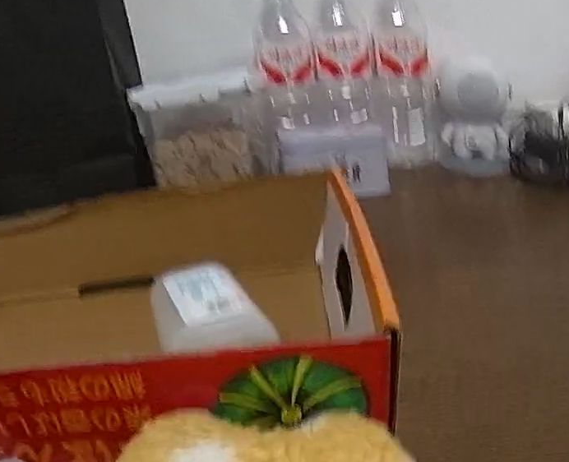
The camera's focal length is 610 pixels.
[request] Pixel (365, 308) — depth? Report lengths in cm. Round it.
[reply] 25 centimetres
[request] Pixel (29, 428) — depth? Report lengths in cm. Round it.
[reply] 21 centimetres
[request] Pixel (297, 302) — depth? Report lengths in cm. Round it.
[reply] 38 centimetres
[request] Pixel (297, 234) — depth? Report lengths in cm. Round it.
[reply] 43 centimetres
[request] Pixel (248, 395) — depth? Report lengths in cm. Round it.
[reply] 20 centimetres
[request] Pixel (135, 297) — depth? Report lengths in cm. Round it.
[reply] 42 centimetres
